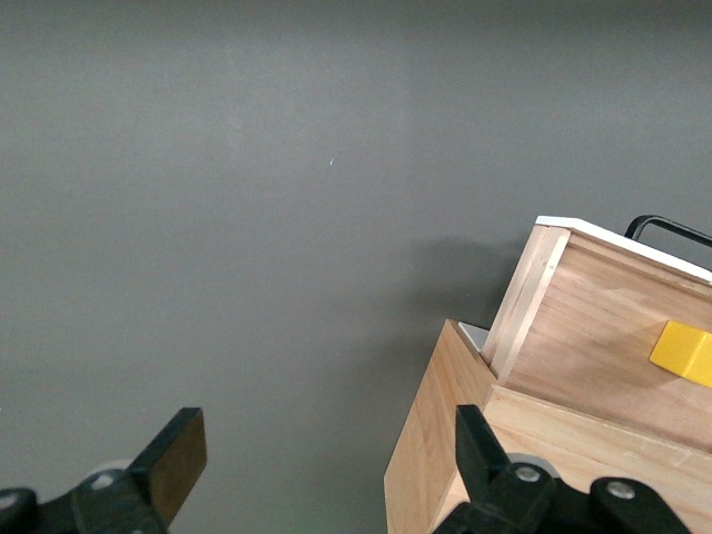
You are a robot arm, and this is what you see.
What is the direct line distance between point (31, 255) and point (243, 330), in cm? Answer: roughly 29.7 centimetres
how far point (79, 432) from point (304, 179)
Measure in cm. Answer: roughly 49.3 centimetres
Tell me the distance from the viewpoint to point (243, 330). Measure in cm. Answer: roughly 58.9 centimetres
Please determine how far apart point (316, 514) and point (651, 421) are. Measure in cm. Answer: roughly 47.1 centimetres
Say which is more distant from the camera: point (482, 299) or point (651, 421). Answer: point (482, 299)
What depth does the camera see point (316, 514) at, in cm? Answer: roughly 64.7 centimetres
